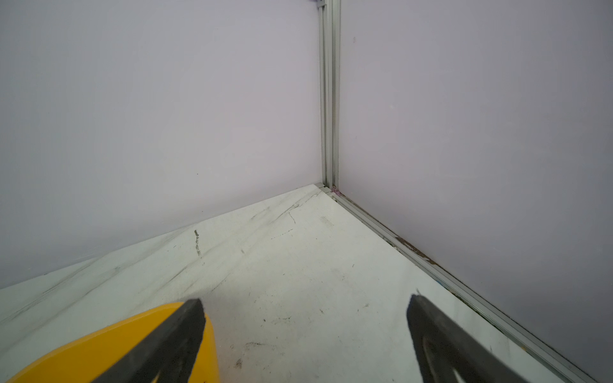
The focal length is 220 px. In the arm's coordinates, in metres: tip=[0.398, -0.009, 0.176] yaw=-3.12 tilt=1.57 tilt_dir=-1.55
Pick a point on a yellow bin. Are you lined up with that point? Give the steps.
Yellow bin: at (75, 363)
Spot straight below the gripper: below the picture
Error right in the picture: about -0.203 m
Error up in the picture: about 0.040 m
Picture right, in the arm's axes = (cos(yaw), sin(yaw)) = (cos(-3.12), sin(-3.12)) = (-1.000, -0.022)
Picture up, in the arm's axes = (-sin(yaw), cos(yaw)) = (0.022, -1.000)
Move = error right * picture right + error up * picture up = -0.203 * (-1.000, -0.022) + 0.040 * (0.022, -1.000) = (0.204, -0.036) m
Goal = tip + move = (0.398, -0.009) + (0.204, -0.036) = (0.602, -0.045) m
Distance to move = sqrt(0.204^2 + (-0.036)^2) = 0.207 m
Lined up (within 0.02 m)? 0.207 >= 0.02, so no
